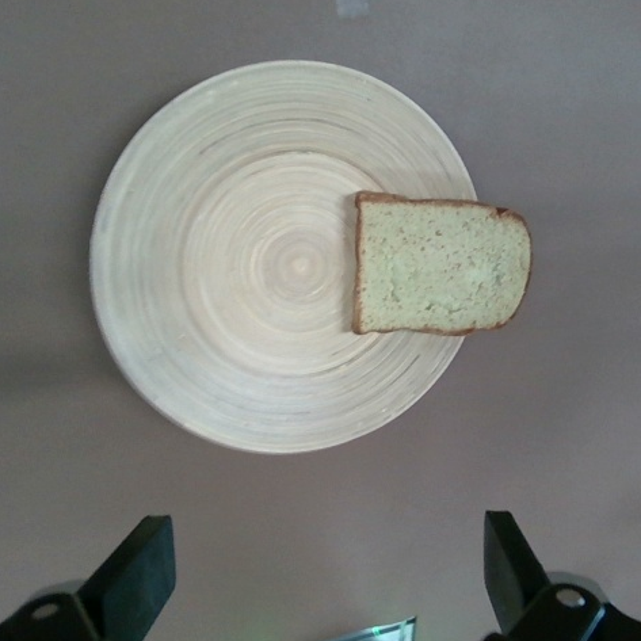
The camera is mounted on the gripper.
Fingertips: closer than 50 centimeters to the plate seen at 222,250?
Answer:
Yes
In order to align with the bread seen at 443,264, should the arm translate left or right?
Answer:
right
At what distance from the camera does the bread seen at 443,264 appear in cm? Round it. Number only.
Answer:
42
